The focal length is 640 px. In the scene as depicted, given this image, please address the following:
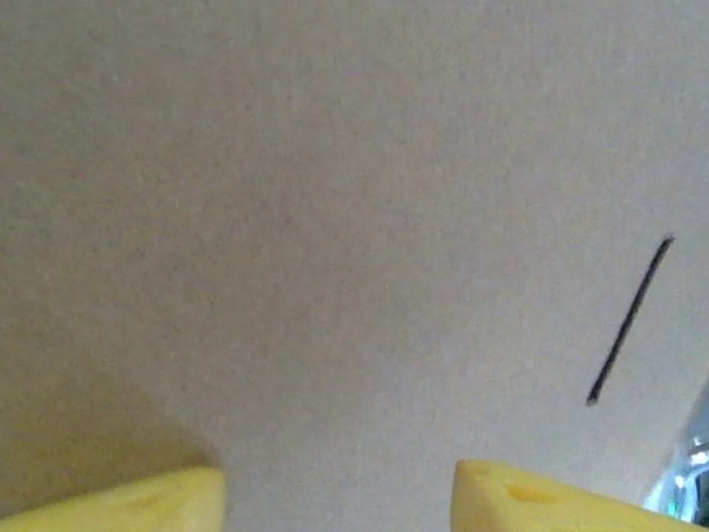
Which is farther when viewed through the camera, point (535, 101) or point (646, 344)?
point (646, 344)

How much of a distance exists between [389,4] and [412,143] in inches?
0.66

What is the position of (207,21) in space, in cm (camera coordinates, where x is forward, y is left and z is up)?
(5.5, 1.3, 2.2)

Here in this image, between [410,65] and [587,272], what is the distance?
62 millimetres

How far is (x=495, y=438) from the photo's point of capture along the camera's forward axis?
0.415 ft

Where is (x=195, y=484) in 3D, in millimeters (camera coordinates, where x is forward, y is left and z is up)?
(81, 20, -28)

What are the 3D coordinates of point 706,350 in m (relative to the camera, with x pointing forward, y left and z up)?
(0.174, -0.093, -0.022)

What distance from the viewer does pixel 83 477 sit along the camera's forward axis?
7.3 cm

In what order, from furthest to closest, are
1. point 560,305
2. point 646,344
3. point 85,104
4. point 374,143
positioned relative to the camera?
point 646,344 > point 560,305 > point 374,143 > point 85,104

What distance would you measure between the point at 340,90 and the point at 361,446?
2.26 inches

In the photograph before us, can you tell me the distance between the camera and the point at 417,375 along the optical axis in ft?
0.327

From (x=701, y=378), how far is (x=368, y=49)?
0.160 meters

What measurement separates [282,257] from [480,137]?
3.1 cm

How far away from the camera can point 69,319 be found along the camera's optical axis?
0.061m

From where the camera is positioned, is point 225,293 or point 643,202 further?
point 643,202

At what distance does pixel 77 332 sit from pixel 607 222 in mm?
88

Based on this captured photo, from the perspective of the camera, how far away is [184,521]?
0.075 meters

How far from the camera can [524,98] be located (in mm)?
84

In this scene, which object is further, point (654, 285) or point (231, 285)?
point (654, 285)

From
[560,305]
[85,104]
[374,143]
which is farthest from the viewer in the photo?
[560,305]

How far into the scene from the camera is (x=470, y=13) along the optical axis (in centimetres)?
7.3

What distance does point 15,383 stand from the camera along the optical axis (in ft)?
0.201

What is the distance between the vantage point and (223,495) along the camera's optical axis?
0.088 meters
